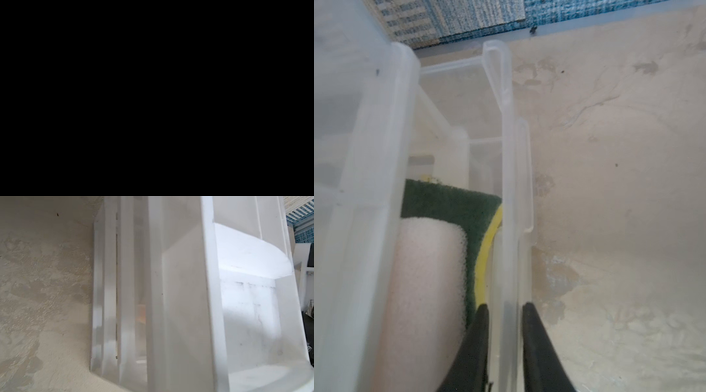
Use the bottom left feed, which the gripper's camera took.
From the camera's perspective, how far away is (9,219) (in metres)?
0.311

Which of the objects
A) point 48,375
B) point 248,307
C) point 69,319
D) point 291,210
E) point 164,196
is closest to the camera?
point 164,196

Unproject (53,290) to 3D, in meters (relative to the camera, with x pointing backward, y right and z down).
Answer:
(-0.314, -0.142, -0.004)

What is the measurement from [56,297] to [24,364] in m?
0.088

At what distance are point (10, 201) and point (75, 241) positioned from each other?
0.292ft

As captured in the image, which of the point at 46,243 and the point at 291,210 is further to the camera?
the point at 291,210

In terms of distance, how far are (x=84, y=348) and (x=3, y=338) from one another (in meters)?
0.091

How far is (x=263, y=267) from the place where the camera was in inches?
6.61

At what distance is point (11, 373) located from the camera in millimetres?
276

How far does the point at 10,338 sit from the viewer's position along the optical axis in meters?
0.283

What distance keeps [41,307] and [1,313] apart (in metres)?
0.040

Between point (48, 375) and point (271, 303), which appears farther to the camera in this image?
point (48, 375)

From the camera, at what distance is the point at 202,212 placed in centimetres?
9.9

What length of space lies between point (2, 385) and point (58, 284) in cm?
13.1

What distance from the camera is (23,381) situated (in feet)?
0.917

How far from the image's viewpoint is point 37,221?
32.5cm

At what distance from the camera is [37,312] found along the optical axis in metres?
0.301

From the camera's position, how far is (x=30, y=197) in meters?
0.328

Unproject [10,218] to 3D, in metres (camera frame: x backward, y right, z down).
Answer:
(-0.311, -0.193, -0.095)

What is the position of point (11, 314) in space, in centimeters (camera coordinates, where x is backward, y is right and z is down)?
(-28.9, -17.9, 2.5)

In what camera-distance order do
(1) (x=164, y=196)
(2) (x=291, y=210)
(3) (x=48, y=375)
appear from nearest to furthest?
(1) (x=164, y=196) < (3) (x=48, y=375) < (2) (x=291, y=210)

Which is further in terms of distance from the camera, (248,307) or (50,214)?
(50,214)
